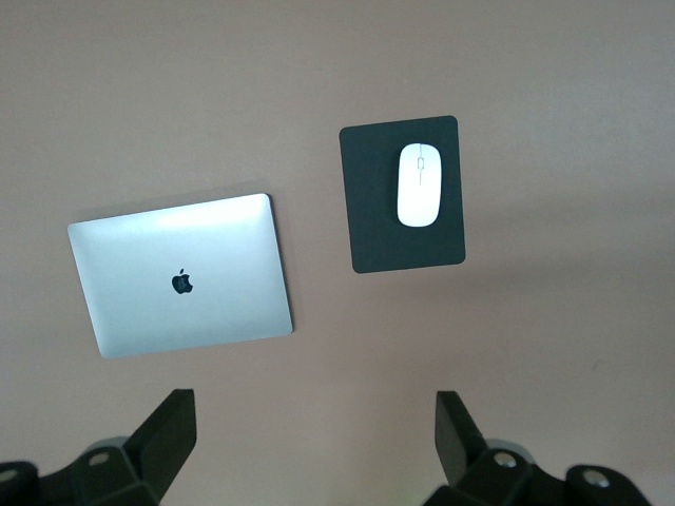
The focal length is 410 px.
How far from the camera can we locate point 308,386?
0.636 m

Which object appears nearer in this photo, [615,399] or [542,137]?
[542,137]

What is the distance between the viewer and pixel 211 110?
0.571 m

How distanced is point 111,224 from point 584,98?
0.692 m

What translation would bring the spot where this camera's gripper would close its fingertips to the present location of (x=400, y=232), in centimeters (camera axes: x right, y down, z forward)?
(9.6, -9.9, 42.8)

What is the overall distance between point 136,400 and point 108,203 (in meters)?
0.311

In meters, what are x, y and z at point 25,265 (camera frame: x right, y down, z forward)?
(-0.478, 0.011, 0.615)

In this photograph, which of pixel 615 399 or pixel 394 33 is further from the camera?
pixel 615 399

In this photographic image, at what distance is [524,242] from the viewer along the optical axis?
590 mm

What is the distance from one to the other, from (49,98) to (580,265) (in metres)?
0.800

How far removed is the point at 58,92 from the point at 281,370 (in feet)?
1.687

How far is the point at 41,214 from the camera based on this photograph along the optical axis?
0.601 metres

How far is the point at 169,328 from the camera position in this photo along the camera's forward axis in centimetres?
61.7

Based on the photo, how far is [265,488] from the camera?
668 mm

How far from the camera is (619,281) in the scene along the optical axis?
0.596 m

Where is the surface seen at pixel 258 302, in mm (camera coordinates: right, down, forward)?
(-121, 66, 606)

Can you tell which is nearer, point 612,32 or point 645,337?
point 612,32

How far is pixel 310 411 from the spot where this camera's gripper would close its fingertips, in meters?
0.513

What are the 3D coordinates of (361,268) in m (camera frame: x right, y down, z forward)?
(0.030, 0.016, 0.602)

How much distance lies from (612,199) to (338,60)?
43.3 cm

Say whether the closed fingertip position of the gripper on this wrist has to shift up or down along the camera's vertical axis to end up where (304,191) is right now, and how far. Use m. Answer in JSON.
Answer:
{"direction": "up", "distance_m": 0.157}

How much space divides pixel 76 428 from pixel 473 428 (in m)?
0.747

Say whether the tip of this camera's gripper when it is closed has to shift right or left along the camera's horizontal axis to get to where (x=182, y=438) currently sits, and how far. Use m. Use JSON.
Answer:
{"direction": "left", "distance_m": 0.044}

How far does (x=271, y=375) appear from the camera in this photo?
0.635m

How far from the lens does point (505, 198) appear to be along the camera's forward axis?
22.85 inches
